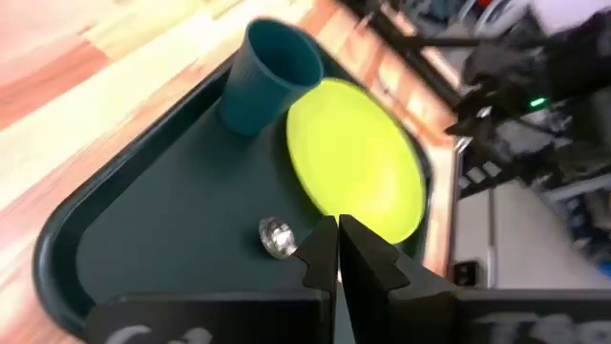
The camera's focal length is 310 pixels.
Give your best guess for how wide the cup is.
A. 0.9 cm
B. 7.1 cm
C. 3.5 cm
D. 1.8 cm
B
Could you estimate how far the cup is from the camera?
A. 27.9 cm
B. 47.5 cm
A
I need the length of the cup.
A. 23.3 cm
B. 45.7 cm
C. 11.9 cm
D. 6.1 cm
C
